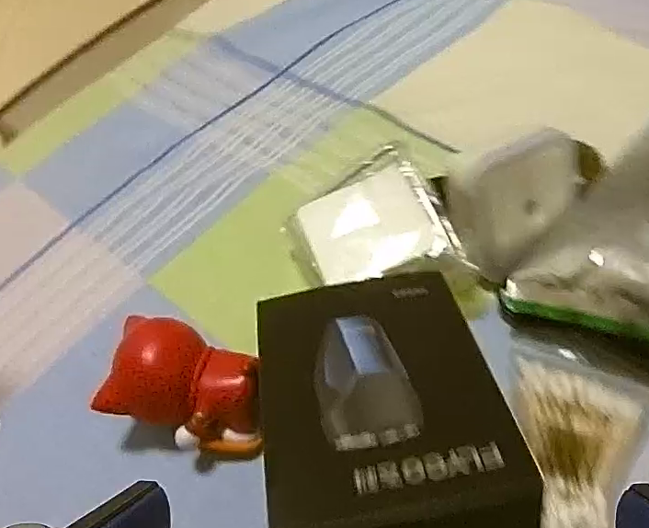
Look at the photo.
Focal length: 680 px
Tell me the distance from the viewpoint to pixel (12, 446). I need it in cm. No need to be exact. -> 30 centimetres
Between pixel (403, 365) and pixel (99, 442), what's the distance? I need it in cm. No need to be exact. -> 15 centimetres
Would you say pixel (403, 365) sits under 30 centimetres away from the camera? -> yes
